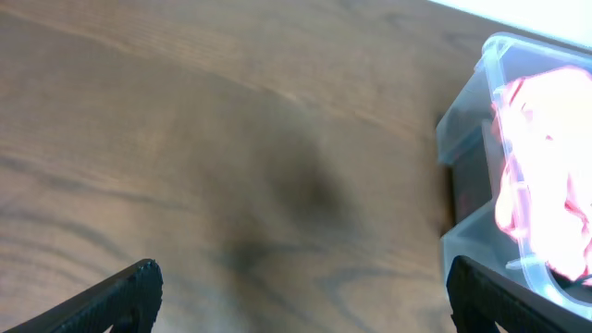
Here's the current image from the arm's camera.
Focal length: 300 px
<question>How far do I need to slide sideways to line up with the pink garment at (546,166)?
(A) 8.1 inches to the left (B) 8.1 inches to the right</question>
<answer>(B) 8.1 inches to the right</answer>
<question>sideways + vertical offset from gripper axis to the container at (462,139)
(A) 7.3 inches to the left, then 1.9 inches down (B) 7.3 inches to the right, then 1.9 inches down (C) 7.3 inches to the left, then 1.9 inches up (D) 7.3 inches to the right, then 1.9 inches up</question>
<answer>(B) 7.3 inches to the right, then 1.9 inches down</answer>
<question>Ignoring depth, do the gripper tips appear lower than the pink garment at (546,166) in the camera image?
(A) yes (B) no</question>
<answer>(A) yes</answer>
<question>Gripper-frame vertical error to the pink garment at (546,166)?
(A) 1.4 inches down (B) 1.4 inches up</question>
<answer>(A) 1.4 inches down</answer>
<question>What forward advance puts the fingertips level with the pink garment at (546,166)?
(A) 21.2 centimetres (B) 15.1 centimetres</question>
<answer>(B) 15.1 centimetres</answer>
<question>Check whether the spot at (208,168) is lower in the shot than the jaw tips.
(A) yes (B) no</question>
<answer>(B) no</answer>
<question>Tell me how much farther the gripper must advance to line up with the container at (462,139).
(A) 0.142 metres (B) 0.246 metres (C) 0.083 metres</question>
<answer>(B) 0.246 metres</answer>
